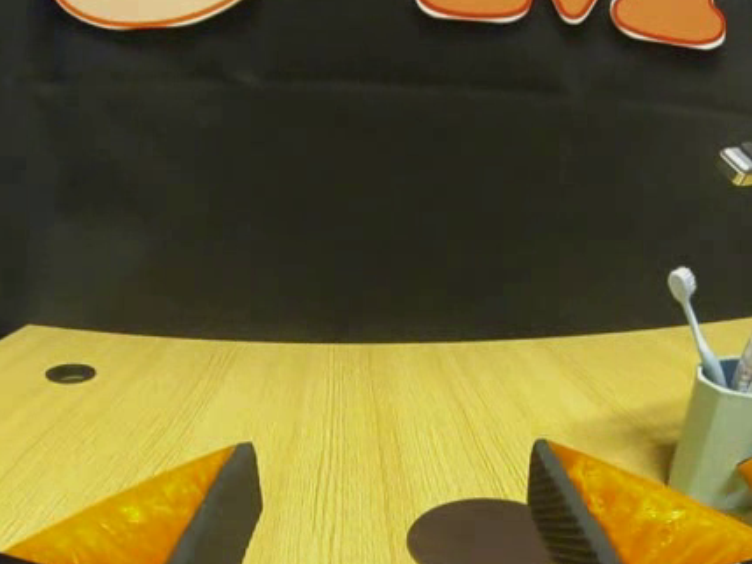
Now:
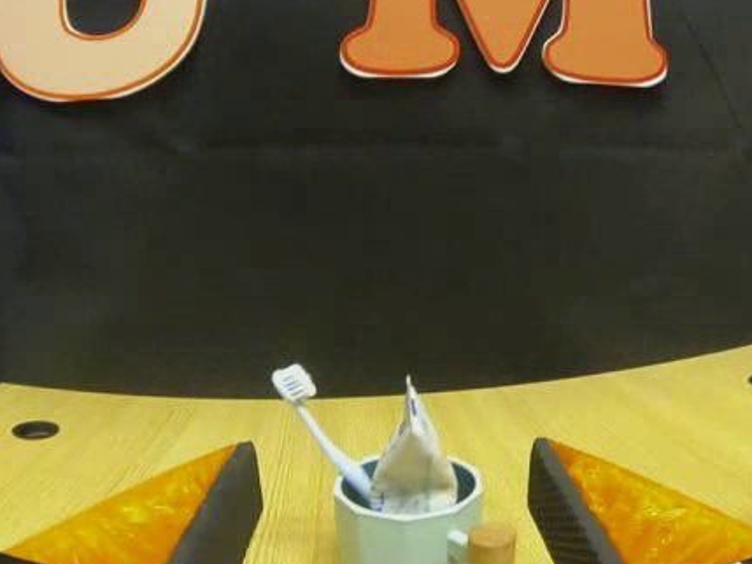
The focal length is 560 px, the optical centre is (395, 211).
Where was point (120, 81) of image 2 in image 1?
[183, 10]
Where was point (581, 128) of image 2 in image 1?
[642, 84]
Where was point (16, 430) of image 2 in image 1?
[50, 373]
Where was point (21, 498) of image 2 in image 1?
[58, 450]
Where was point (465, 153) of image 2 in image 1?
[531, 101]
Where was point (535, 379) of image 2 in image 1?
[582, 332]
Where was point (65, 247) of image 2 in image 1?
[114, 181]
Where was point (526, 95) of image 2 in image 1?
[593, 47]
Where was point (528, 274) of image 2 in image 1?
[582, 225]
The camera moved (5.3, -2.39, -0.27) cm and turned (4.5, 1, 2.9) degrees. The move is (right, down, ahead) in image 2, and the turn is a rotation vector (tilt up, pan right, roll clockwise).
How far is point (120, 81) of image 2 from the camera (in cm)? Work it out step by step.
Same point in image 1: (183, 10)
Lens distortion: too large to triangulate
Estimated depth ≈ 51.2 cm
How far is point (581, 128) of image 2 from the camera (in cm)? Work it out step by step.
Same point in image 1: (642, 84)
Lens distortion: too large to triangulate
Estimated depth ≈ 58.9 cm
